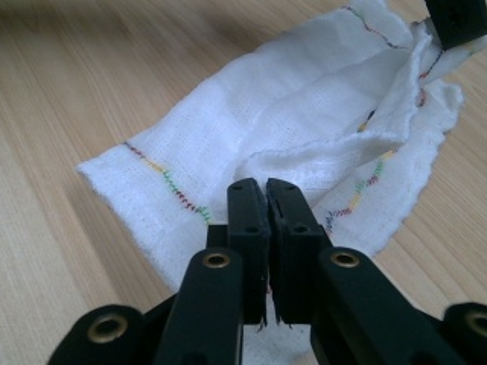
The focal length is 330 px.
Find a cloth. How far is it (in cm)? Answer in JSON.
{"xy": [277, 98], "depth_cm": 21.4}
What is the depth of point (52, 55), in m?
0.208
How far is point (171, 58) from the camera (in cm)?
22.8
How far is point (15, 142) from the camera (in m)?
0.172
